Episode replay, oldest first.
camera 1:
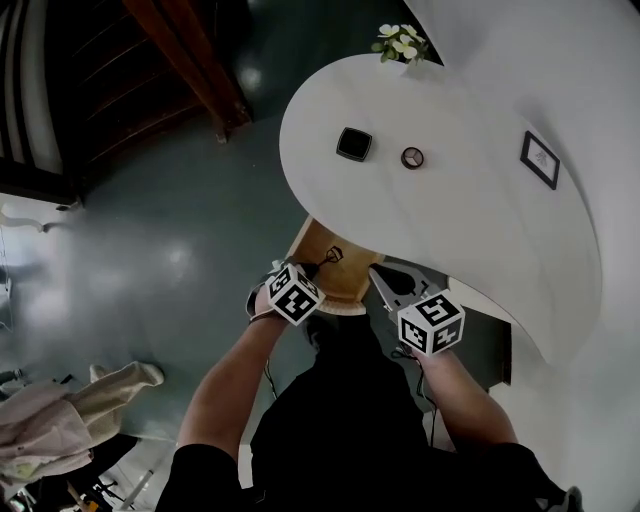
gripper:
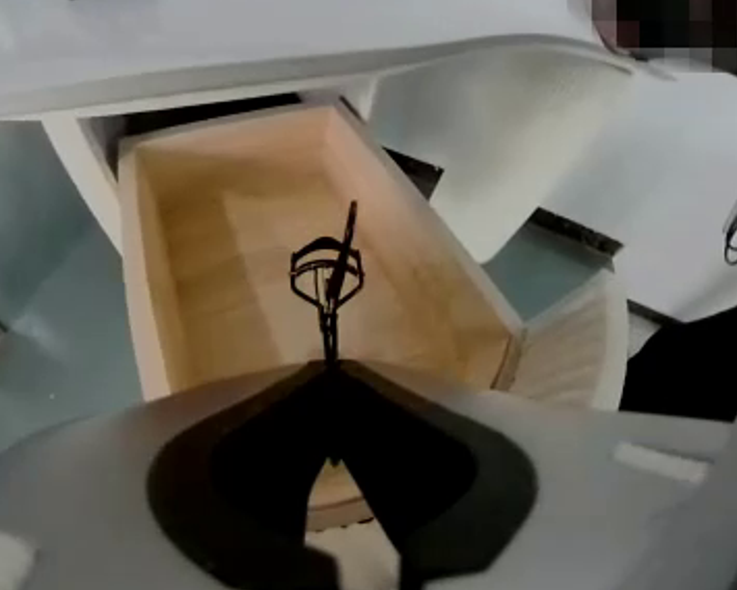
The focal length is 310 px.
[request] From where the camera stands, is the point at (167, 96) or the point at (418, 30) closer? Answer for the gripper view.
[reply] point at (167, 96)
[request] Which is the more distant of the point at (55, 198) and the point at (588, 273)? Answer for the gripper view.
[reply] point at (588, 273)
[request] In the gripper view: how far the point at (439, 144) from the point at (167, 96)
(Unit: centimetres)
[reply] 89.3
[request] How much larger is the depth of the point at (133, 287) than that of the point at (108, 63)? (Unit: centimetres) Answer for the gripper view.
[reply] 10.8
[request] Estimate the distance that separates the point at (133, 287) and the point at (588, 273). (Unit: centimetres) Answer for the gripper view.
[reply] 155.6
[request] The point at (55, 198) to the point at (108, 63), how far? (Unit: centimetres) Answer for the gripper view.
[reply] 131.5
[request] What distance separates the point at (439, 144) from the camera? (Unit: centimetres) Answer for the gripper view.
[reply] 84.0
